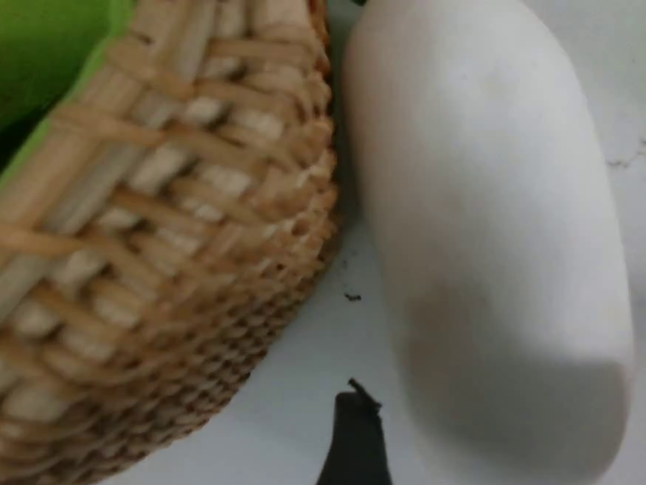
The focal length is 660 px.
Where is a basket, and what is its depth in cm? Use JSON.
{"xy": [132, 259], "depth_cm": 7.2}
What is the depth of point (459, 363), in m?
0.129
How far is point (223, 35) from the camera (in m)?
0.070
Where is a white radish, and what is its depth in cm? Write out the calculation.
Location: (486, 259)
Edges: (384, 281), (621, 235)
Apparent size = √((621 − 384)² + (281 − 235)²) = 241 px
Actual size ≈ 4.6 cm
Distance = focal length × actual size ÷ apparent size = 660 × 4.6 ÷ 241 = 12.6 cm
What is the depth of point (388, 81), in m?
0.133
